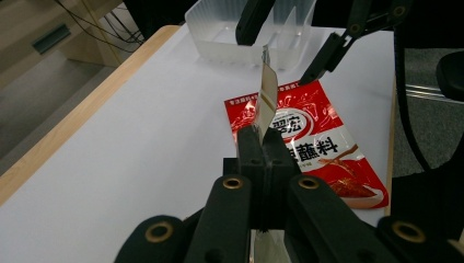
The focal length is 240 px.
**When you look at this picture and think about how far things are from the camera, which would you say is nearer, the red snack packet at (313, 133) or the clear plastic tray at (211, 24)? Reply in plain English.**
That's the red snack packet.

